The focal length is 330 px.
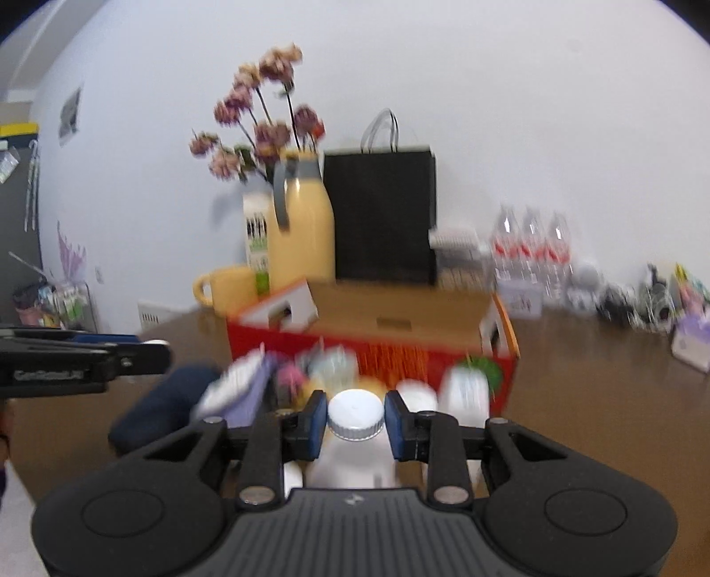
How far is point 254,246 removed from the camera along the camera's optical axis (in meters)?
0.727

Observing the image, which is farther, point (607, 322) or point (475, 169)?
point (475, 169)

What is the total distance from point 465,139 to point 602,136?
0.350 m

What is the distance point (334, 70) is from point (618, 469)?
3.180ft

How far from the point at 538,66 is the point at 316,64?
57.5cm

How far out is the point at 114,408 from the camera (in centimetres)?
30.0

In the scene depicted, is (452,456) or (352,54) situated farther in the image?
(352,54)

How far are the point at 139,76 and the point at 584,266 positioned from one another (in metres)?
1.723

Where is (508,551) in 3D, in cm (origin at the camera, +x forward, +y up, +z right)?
(3.8, -3.6, 2.4)

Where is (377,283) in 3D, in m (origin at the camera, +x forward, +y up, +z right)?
(0.715, 0.079, 0.047)

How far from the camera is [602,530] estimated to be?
0.118ft

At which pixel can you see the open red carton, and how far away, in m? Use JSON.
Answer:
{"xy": [400, 351], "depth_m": 0.322}

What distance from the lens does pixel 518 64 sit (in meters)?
0.531

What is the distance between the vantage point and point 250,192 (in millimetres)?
882

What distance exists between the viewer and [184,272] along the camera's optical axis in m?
1.072

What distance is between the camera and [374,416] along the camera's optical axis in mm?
120

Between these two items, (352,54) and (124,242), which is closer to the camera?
(352,54)

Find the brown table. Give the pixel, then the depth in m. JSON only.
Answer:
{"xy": [599, 400], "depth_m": 0.312}

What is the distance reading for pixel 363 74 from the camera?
2.189ft
